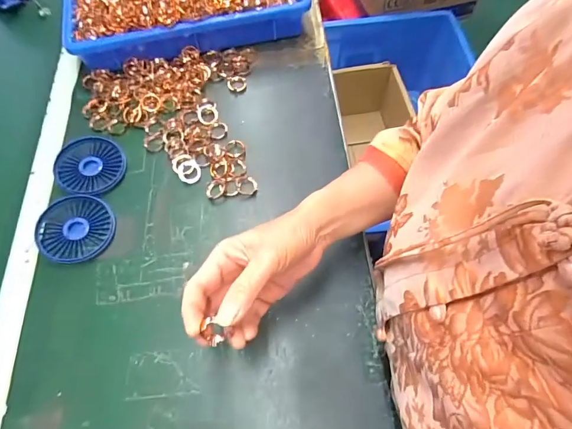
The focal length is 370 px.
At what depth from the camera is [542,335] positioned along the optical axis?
0.600ft

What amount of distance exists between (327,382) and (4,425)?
325 mm

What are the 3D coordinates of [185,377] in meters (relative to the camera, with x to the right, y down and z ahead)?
(-0.104, 0.170, 0.387)

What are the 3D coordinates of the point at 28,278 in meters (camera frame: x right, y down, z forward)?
(-0.304, 0.076, 0.437)

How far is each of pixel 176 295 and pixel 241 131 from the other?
25.0 cm

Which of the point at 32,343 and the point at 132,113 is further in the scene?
the point at 132,113

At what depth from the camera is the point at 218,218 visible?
1.546 feet

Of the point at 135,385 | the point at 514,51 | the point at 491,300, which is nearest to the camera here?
the point at 491,300

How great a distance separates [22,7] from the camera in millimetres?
680

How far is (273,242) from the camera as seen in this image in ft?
1.011

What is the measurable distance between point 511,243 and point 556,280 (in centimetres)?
3.3

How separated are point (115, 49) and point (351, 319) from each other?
0.500 meters

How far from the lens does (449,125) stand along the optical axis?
0.288 metres

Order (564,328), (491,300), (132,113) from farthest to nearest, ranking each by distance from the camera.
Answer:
(132,113), (491,300), (564,328)

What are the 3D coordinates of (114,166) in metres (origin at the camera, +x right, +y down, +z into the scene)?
(-0.230, -0.064, 0.497)

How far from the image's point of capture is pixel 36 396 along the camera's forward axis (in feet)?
1.247

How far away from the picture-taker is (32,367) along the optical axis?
0.392 meters

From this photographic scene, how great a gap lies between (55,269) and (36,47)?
0.486 meters

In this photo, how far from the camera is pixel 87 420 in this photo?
14.62 inches

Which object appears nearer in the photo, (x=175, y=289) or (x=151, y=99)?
(x=175, y=289)

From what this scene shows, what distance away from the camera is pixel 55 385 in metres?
0.384

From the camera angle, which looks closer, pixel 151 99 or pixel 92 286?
pixel 92 286

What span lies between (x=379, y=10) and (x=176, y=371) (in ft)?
2.930
